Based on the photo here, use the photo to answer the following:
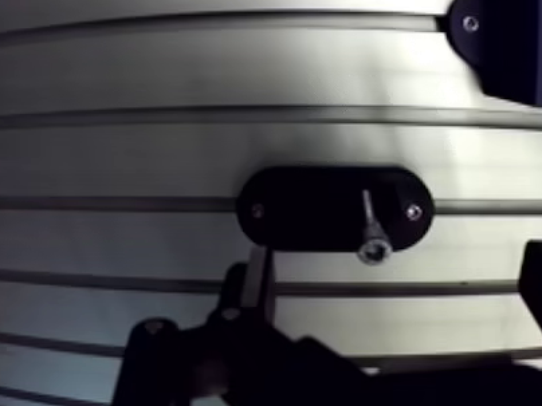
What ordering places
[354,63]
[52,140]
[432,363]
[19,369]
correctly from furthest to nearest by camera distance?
[19,369] → [432,363] → [52,140] → [354,63]

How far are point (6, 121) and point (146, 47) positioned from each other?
0.338 ft

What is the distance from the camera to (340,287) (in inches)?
11.62

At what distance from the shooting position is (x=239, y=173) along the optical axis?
0.276 metres

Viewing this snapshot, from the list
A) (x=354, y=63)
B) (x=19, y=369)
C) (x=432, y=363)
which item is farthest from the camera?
(x=19, y=369)

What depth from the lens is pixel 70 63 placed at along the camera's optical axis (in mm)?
267

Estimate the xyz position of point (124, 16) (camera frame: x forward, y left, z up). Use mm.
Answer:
(257, 80, 100)

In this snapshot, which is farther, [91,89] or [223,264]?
[223,264]

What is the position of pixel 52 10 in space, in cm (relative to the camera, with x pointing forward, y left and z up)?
(25.9, 12.5, 10.8)

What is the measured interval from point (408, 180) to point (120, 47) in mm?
170

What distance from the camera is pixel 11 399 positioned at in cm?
33.8

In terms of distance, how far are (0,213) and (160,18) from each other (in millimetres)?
158

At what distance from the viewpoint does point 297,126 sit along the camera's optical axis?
267 mm

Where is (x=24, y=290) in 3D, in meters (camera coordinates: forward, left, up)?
(0.309, 0.163, -0.057)

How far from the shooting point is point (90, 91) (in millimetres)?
270

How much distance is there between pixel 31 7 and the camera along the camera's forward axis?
0.849 feet

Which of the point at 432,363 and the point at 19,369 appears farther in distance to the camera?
the point at 19,369

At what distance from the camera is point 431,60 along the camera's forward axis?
25.2cm

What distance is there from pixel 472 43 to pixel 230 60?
0.125 meters

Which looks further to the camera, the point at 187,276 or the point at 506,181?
the point at 187,276

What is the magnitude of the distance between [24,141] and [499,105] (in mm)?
272

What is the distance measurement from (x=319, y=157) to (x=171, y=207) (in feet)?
0.290

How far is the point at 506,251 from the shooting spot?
0.276 meters
